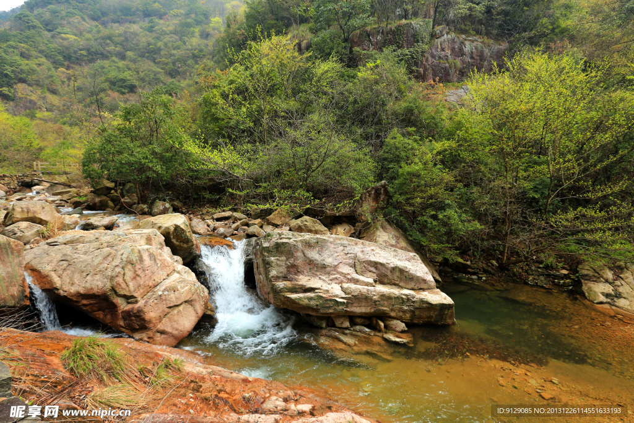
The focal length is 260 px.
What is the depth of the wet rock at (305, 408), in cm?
410.9
